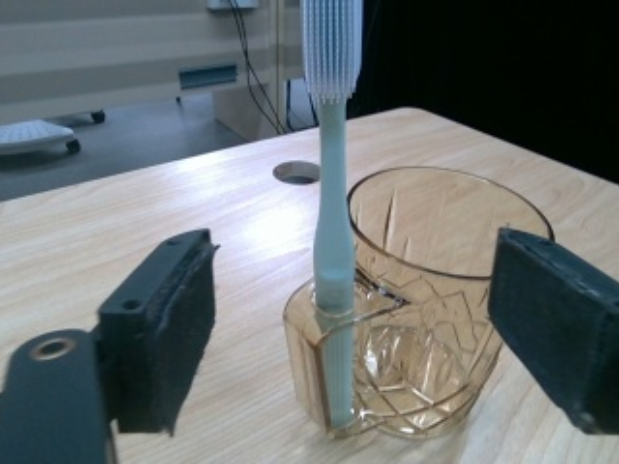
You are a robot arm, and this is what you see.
Input: How far does the camera sit from pixel (x=556, y=138)?
Output: Close to 45.3 inches.
Input: Could you estimate how far pixel (x=368, y=64) is from the camera?
Output: 56.0 inches, roughly.
Input: Nearer to camera: pixel (x=64, y=238), or pixel (x=277, y=178)?
Output: That's pixel (x=64, y=238).
